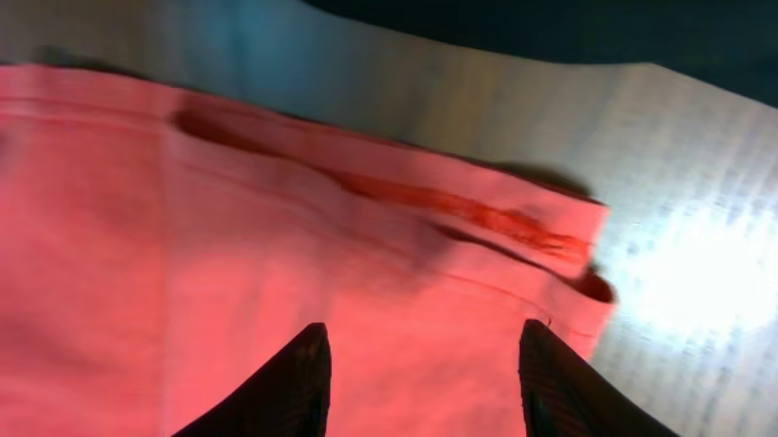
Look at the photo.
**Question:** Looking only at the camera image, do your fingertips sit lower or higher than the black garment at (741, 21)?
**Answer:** Lower.

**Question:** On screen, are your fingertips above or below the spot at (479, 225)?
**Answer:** Below.

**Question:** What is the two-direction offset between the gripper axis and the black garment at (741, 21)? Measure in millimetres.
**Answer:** 82 millimetres right, then 67 millimetres up.

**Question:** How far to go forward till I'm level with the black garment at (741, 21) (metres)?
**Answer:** 0.048 metres.

